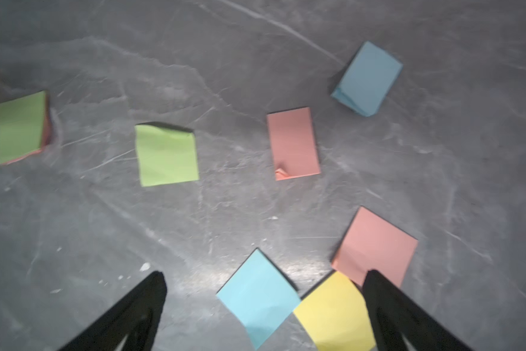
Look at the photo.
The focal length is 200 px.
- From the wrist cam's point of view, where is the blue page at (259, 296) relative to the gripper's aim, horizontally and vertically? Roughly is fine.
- 1 millimeter to the left / 157 millimeters down
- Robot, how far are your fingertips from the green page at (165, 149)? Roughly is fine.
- about 213 millimeters
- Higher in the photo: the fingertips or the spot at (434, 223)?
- the spot at (434, 223)
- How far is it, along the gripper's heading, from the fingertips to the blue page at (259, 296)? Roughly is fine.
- about 93 millimeters
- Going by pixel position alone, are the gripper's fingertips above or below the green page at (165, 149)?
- below
